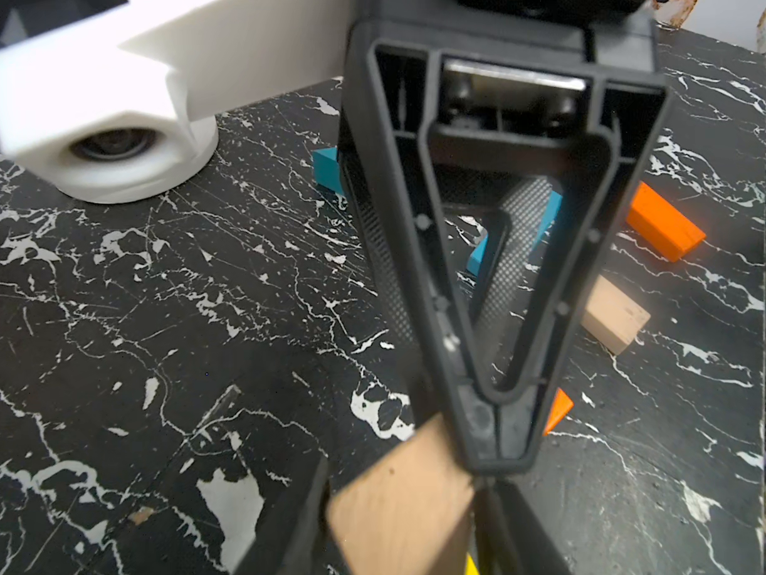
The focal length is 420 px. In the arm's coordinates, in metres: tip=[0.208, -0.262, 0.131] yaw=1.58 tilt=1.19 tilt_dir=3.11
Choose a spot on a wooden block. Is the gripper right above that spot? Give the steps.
Wooden block: at (398, 516)
Going straight down, the gripper lands at: (404, 473)
Gap right in the image ~ -0.002 m
Gap up in the image ~ -0.010 m
Image right, in the arm's axes = (cos(yaw), sin(yaw)) = (cos(1.58), sin(1.58)) = (-0.009, 1.000)
Image up, in the arm's axes = (-sin(yaw), cos(yaw)) = (-1.000, -0.009)
Move = gap right * image right + gap up * image up = -0.002 * (-0.009, 1.000) + (-0.010) * (-1.000, -0.009) = (0.010, -0.002) m
Goal = tip + move = (0.208, -0.262) + (0.010, -0.002) = (0.218, -0.264) m
Length of the move = sqrt(0.010**2 + (-0.002)**2) = 0.010 m
Lined up (within 0.02 m)? 0.010 < 0.02, so yes
